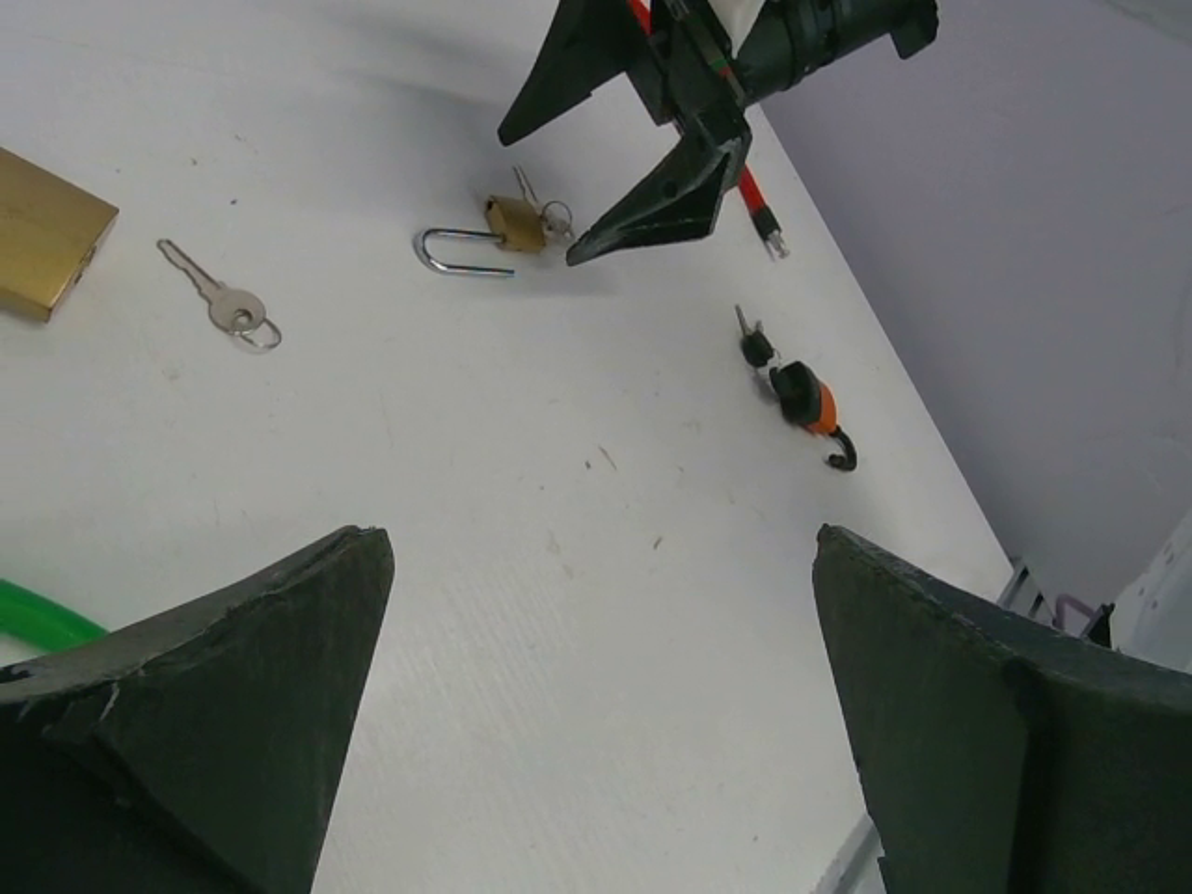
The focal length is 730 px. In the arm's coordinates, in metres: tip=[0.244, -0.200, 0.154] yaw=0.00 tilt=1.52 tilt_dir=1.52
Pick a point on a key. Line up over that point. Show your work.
Key: at (233, 308)
Going straight down, the gripper lands at: (323, 695)
Error right in the image ≈ -0.068 m
Error up in the image ≈ 0.127 m
Image right, in the arm's axes = (cos(yaw), sin(yaw)) = (cos(0.00), sin(0.00)) = (1.000, 0.000)
Image up, in the arm's axes = (-sin(yaw), cos(yaw)) = (0.000, 1.000)
Move = error right × image right + error up × image up = -0.068 × (1.000, 0.000) + 0.127 × (0.000, 1.000) = (-0.068, 0.127) m
Target = tip + move = (0.244, -0.200) + (-0.068, 0.127) = (0.176, -0.073) m
Length of the move = √((-0.068)² + 0.127²) = 0.144 m
Already lined up (within 0.02 m)? 0.144 ≥ 0.02, so no
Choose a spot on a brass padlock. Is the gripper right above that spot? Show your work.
Brass padlock: at (514, 218)
Going straight down, the gripper lands at: (323, 695)
Error right in the image ≈ 0.036 m
Error up in the image ≈ 0.255 m
Image right, in the arm's axes = (cos(yaw), sin(yaw)) = (cos(0.00), sin(0.00)) = (1.000, 0.000)
Image up, in the arm's axes = (-sin(yaw), cos(yaw)) = (0.000, 1.000)
Move = error right × image right + error up × image up = 0.036 × (1.000, 0.000) + 0.255 × (0.000, 1.000) = (0.036, 0.255) m
Target = tip + move = (0.244, -0.200) + (0.036, 0.255) = (0.280, 0.055) m
Length of the move = √(0.036² + 0.255²) = 0.258 m
Lined up (within 0.02 m)? 0.258 ≥ 0.02, so no
